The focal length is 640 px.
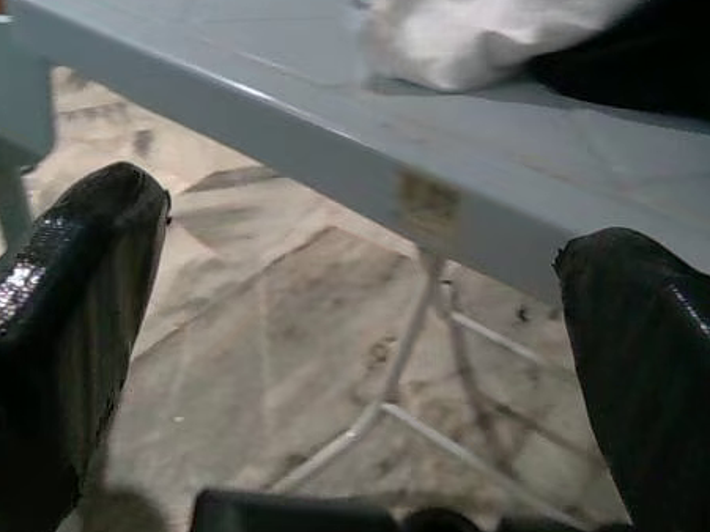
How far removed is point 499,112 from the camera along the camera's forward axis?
1.034ft

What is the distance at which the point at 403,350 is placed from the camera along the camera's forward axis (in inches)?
32.86

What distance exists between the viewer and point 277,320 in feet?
3.826

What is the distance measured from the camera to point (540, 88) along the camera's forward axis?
33.3 centimetres

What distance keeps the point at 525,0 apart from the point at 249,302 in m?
0.948

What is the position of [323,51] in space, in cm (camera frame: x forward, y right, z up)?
(36.9, -1.9, 12.7)

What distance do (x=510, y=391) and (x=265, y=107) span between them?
0.840 m

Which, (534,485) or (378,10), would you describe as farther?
(534,485)

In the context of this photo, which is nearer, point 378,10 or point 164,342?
point 378,10

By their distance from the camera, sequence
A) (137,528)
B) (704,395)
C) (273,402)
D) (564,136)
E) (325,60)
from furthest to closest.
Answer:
(273,402) → (137,528) → (325,60) → (564,136) → (704,395)

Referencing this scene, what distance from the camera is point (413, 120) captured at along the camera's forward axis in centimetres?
30.9

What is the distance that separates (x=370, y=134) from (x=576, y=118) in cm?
10.2

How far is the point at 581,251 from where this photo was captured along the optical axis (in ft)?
0.324

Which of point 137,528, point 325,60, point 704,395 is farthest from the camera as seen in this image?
point 137,528

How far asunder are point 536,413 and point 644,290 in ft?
3.287

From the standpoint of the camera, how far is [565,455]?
97.0 cm

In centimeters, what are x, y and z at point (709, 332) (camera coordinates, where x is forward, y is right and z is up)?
(7.2, 3.8, -0.7)

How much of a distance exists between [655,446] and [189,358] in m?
1.071

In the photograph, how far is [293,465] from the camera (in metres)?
0.946

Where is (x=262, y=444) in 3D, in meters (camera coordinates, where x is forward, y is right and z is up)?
(0.971, -0.141, -0.267)

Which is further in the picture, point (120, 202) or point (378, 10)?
point (378, 10)

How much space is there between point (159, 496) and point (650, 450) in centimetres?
93.3

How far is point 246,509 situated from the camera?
0.164 feet
